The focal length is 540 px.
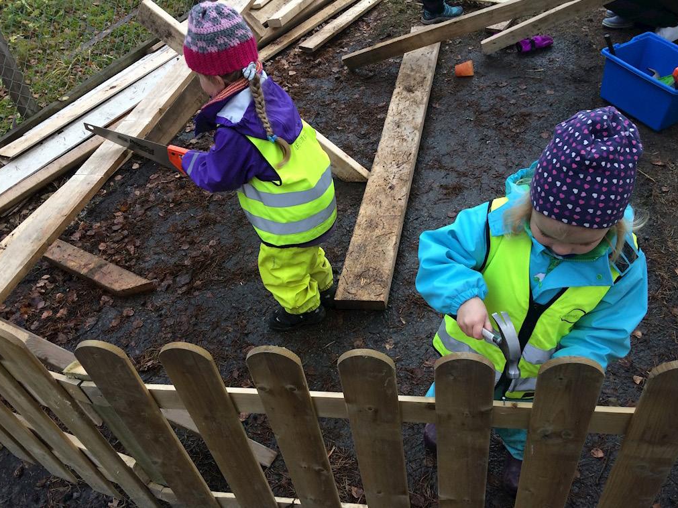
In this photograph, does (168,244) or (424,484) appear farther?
(168,244)

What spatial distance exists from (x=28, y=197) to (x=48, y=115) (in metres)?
1.27

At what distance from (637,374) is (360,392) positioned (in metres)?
2.09

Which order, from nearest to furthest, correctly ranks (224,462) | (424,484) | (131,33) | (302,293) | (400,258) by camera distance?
(224,462)
(424,484)
(302,293)
(400,258)
(131,33)

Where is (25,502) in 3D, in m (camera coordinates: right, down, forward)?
(-1.67, 1.32, 2.86)

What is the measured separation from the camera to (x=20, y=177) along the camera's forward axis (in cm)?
487

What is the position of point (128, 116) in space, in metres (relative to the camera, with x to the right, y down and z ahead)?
(-1.57, -1.02, 4.00)

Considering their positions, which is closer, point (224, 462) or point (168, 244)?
point (224, 462)

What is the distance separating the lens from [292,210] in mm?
2797

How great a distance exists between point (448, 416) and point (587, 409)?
1.25 feet

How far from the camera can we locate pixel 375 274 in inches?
139

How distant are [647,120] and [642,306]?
3251 mm

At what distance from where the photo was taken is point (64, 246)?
4299 mm

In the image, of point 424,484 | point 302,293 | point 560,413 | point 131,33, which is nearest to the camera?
point 560,413

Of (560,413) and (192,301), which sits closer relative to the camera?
(560,413)

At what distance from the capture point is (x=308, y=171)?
9.12 ft

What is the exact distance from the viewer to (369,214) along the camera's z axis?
3932mm

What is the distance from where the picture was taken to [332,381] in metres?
3.18

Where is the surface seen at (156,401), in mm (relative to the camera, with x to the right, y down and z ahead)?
(-657, 533, 1933)

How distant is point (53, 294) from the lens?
13.4ft

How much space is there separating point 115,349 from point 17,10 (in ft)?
26.2

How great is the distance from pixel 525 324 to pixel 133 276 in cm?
300

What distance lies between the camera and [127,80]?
569cm
